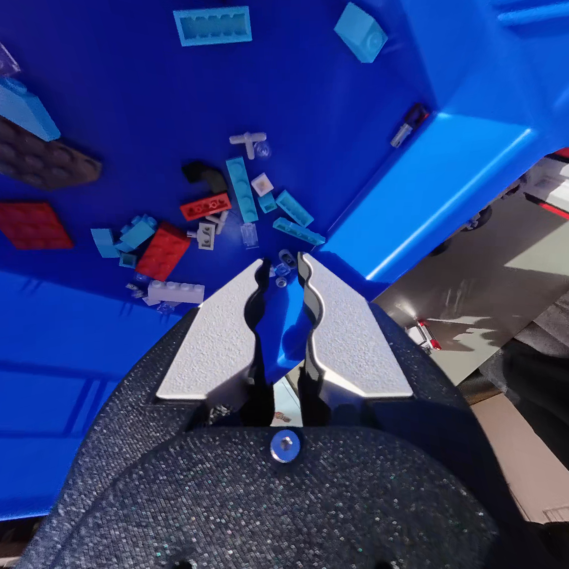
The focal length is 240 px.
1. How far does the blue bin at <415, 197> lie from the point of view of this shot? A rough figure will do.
4 in
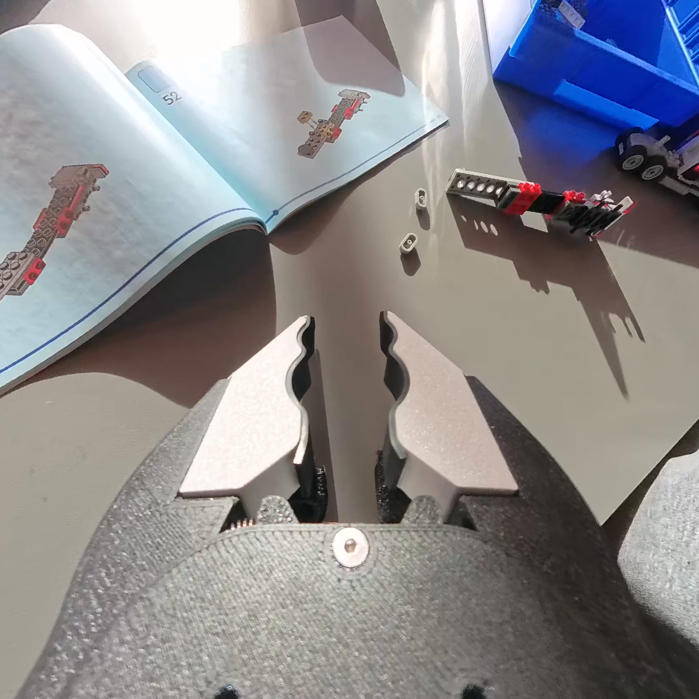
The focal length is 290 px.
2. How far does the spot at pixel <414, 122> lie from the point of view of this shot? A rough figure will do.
9 in
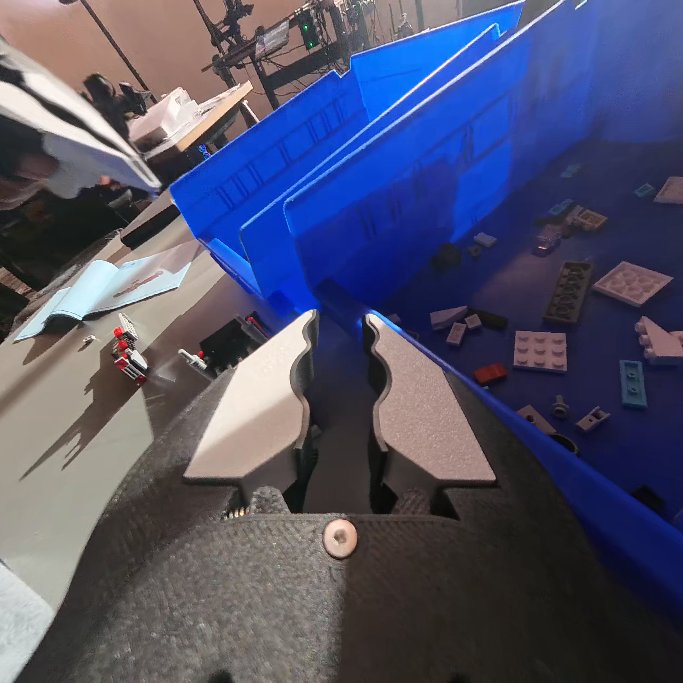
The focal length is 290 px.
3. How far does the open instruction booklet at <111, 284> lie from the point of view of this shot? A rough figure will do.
19 in
